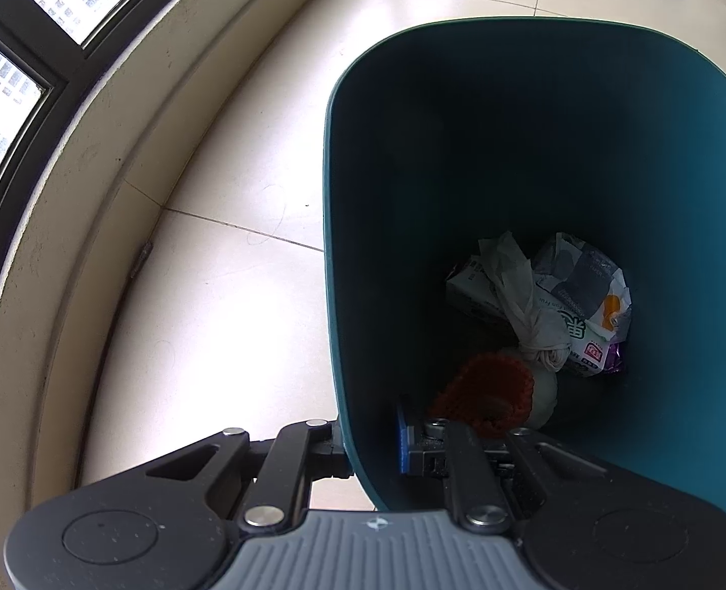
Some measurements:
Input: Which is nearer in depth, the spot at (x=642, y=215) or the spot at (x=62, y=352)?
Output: spot at (x=642, y=215)
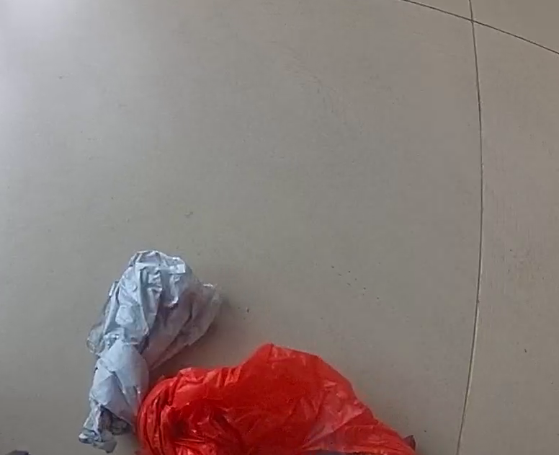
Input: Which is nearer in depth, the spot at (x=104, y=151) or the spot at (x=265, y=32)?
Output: spot at (x=104, y=151)
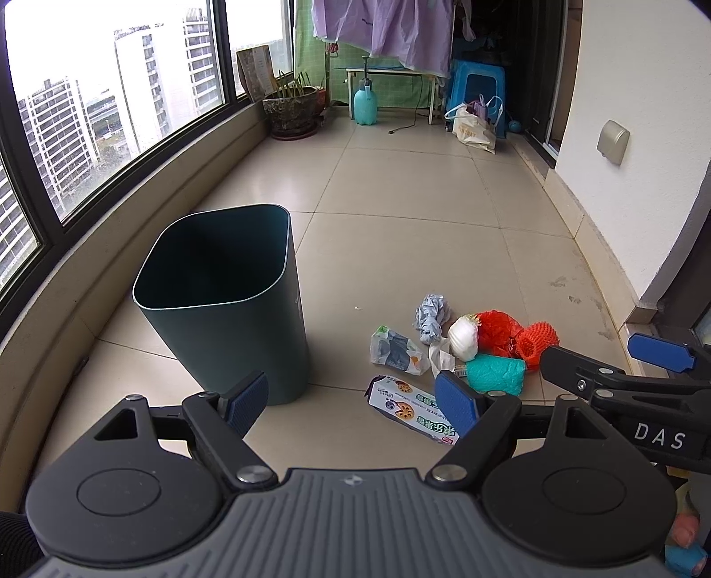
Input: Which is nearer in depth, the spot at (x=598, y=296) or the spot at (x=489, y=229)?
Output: spot at (x=598, y=296)
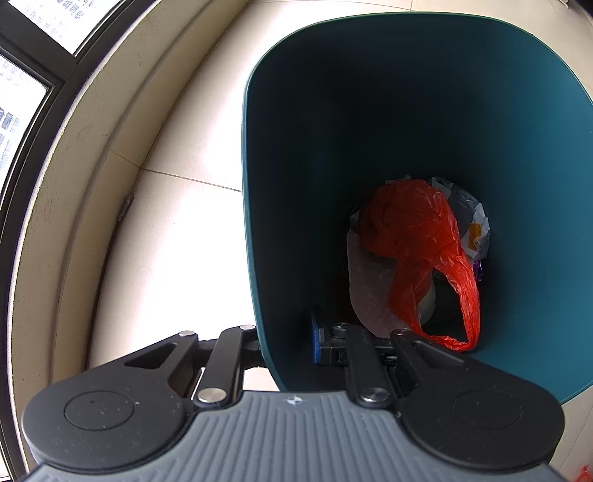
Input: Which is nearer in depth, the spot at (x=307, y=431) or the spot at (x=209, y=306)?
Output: spot at (x=307, y=431)
